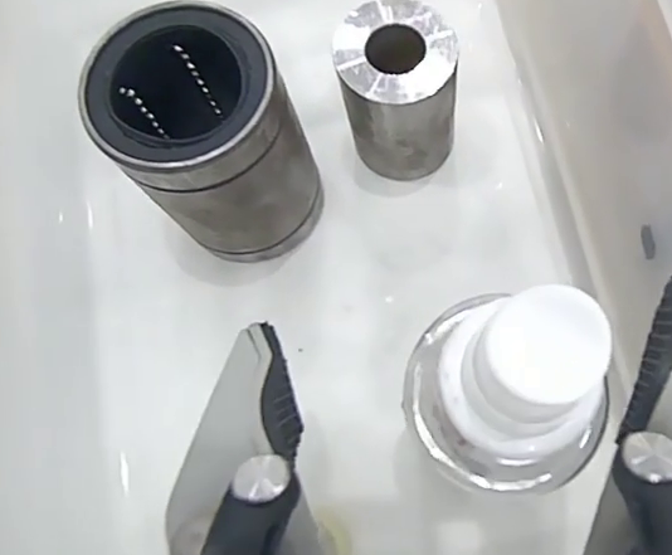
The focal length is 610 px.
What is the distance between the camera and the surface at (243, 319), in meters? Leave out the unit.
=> 0.22
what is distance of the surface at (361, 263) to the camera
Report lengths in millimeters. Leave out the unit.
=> 220
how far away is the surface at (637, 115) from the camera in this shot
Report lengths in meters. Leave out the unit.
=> 0.15
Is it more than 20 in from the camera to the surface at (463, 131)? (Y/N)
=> N
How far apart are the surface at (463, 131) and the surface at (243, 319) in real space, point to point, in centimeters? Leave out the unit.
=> 11
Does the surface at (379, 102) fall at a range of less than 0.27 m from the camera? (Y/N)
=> Y
